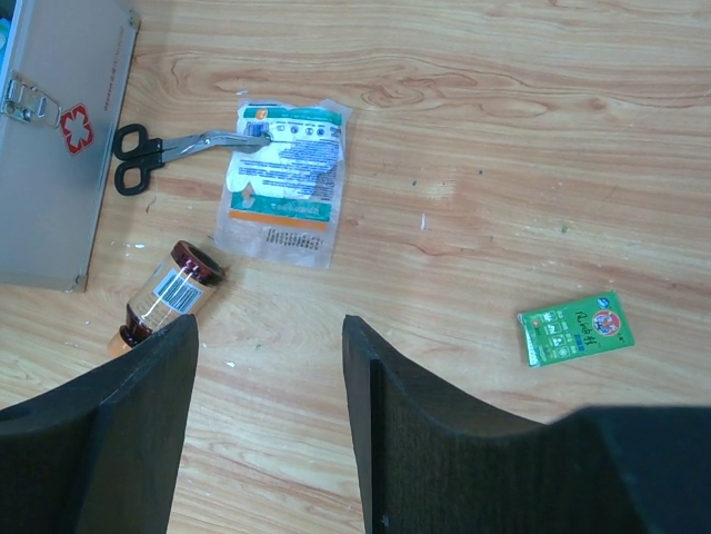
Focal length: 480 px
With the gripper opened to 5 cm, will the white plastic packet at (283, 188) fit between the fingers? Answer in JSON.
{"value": false}

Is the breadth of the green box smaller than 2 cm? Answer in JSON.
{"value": false}

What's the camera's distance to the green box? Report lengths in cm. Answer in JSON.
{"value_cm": 29.0}

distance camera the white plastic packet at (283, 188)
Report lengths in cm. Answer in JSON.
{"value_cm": 36.6}

